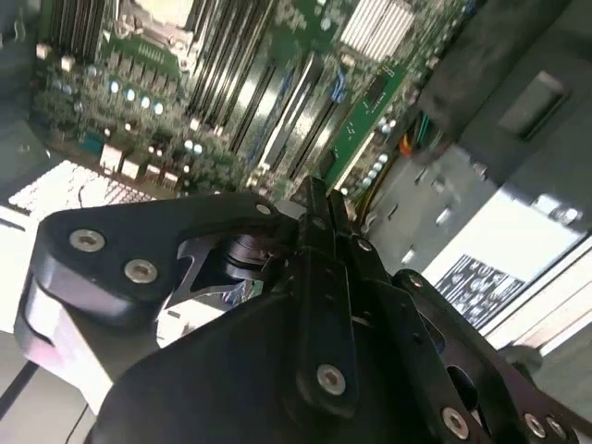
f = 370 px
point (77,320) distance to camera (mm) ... 69
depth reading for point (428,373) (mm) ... 76
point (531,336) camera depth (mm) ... 484
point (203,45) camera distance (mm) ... 304
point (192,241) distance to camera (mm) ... 94
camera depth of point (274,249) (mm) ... 119
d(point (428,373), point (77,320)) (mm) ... 71
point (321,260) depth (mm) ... 99
